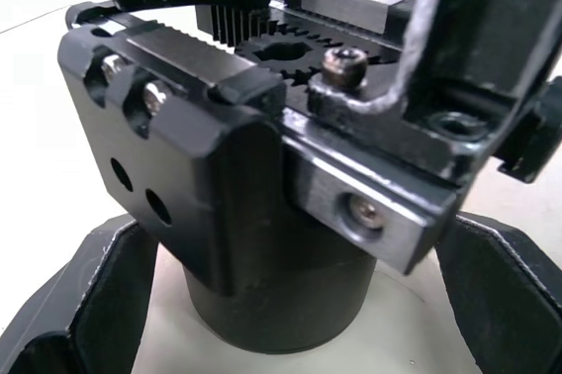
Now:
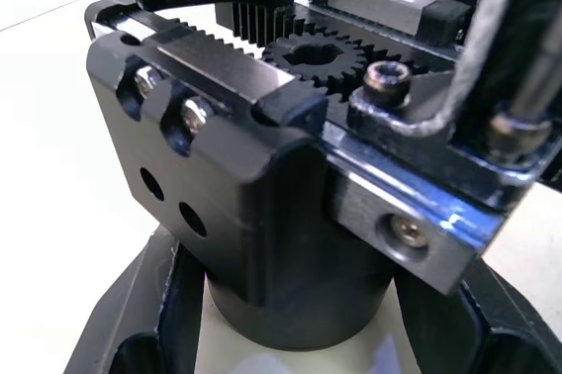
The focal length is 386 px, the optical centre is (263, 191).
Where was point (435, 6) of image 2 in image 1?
[401, 5]
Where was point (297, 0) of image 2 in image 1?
[272, 4]
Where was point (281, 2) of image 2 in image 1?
[256, 5]
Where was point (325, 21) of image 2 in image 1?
[297, 22]
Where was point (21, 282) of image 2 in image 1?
[5, 280]
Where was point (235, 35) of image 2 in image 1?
[215, 39]
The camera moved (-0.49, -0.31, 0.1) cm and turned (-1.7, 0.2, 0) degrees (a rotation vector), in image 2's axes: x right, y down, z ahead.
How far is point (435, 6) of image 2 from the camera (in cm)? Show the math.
In image 1: (401, 5)
Lens distortion: small
Without the rotation = (401, 5) rotated by (1.7, -0.2, 0) degrees = (402, -9)
Disparity in x = 402 - 435 = -33 px
Pixels from centre = 402 - 263 = 139 px
Depth = (focal length * move right - pixels from centre * move ahead) / disparity = (386 * (-0.49) - 139 * 0.1) / (-33) = (-189.14 - 13.9) / (-33) = -203.04 / (-33) = 6.2 cm
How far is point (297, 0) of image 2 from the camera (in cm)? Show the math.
In image 1: (272, 4)
Lens distortion: small
Without the rotation = (272, 4) rotated by (1.7, -0.2, 0) degrees = (271, -10)
Disparity in x = 271 - 297 = -26 px
Pixels from centre = 271 - 263 = 8 px
Depth = (focal length * move right - pixels from centre * move ahead) / disparity = (386 * (-0.49) - 8 * 0.1) / (-26) = (-189.14 - 0.8) / (-26) = -189.94 / (-26) = 7.3 cm
